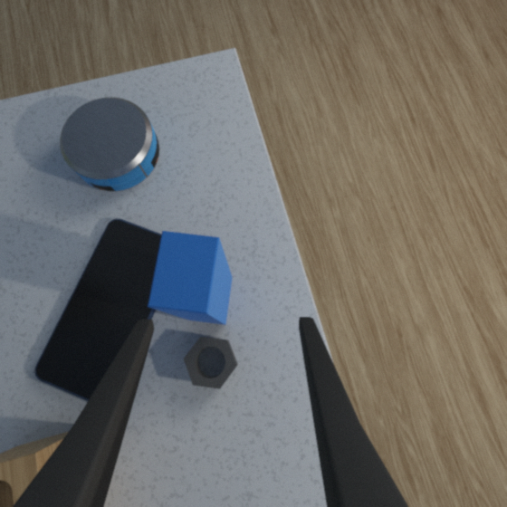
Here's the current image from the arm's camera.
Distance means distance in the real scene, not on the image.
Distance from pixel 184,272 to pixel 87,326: 16.3 cm
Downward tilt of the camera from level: 76 deg
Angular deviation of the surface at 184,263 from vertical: 90 deg
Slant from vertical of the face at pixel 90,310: 90 deg
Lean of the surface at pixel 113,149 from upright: 90 deg
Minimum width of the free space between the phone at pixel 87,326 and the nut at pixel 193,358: 4.3 cm
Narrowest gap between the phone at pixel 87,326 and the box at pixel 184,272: 2.1 cm
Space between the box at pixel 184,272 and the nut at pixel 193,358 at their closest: 1.3 cm
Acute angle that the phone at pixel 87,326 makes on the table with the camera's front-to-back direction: 21 deg
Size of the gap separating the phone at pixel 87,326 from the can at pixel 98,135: 2.9 cm
